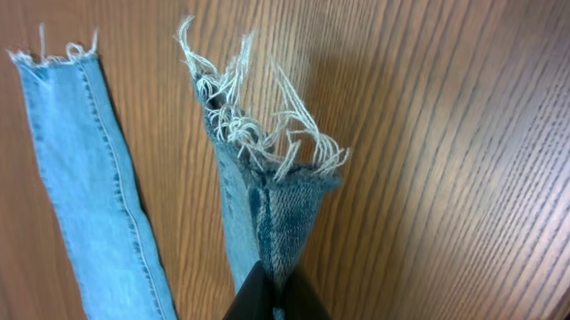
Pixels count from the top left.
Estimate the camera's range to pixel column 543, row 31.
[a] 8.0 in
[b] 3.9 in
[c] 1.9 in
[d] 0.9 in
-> a
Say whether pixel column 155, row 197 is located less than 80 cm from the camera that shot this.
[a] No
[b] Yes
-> b
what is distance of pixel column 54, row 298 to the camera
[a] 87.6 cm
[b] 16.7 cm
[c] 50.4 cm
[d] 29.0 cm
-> c
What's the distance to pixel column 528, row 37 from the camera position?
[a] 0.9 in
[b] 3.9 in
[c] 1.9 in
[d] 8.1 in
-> d
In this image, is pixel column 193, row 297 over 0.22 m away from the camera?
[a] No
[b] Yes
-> b
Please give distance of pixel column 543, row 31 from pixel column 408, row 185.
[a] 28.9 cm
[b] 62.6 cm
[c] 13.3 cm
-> c
